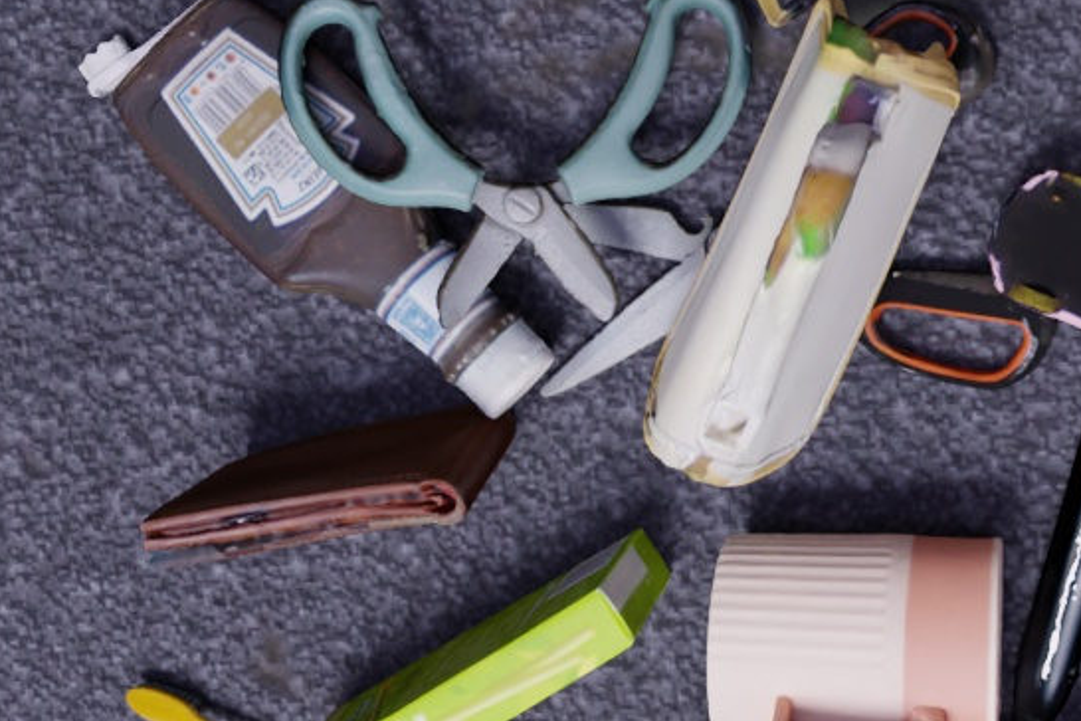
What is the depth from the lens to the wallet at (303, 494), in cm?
69.7
